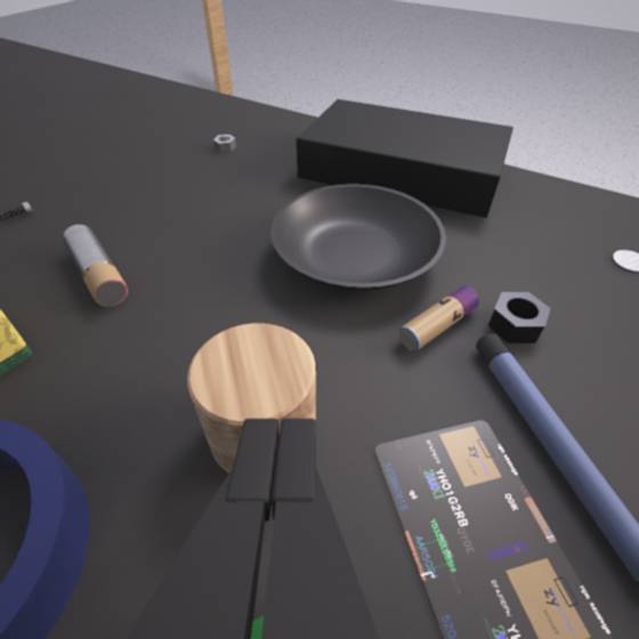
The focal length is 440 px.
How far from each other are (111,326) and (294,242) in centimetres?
11.9

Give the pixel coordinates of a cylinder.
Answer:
(250, 382)

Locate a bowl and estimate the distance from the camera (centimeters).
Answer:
(358, 236), 29.1 centimeters

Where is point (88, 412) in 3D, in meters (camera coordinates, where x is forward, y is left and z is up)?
(0.203, 0.107, -0.043)

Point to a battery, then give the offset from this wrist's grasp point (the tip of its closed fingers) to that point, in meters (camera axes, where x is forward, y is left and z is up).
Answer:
(438, 318), offset (0.099, -0.073, 0.032)

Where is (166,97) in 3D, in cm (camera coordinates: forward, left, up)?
(47.1, 16.5, 23.9)

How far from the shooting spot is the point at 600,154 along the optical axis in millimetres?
1992

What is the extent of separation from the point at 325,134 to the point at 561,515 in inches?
11.26

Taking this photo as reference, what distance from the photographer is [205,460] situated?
0.19 meters

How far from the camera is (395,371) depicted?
0.22m

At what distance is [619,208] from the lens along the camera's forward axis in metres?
0.32

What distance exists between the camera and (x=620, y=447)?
7.53 inches

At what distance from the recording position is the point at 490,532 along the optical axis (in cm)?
16.6

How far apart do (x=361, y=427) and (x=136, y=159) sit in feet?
1.02

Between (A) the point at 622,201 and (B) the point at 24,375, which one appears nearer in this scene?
(B) the point at 24,375

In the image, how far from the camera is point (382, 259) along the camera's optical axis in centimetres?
27.5

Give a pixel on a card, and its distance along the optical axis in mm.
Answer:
[483, 540], 164 mm

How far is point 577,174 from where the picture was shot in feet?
6.13

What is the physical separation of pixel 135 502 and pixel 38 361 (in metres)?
0.10

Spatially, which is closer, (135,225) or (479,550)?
(479,550)

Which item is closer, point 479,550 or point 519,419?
point 479,550

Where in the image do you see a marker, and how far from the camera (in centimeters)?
(565, 453), 17.8 centimeters

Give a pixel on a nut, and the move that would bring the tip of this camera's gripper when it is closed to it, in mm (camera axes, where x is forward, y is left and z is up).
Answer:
(523, 309), offset (114, -124, 37)
